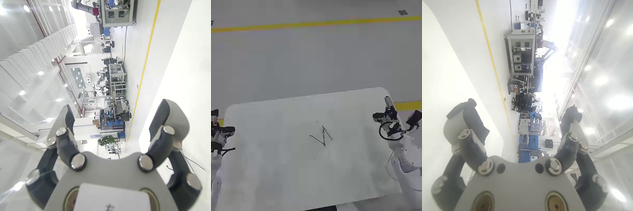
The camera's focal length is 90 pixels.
pixel (140, 18) camera range ... 1.90m
pixel (8, 31) camera range ... 3.34m
camera-to-pixel (29, 41) distance ... 4.14m
Distance (pixel (63, 98), pixel (187, 126)) ... 7.07m
range to pixel (52, 94) ... 5.76m
closer: pixel (63, 98) or pixel (187, 126) ... Pixel (187, 126)
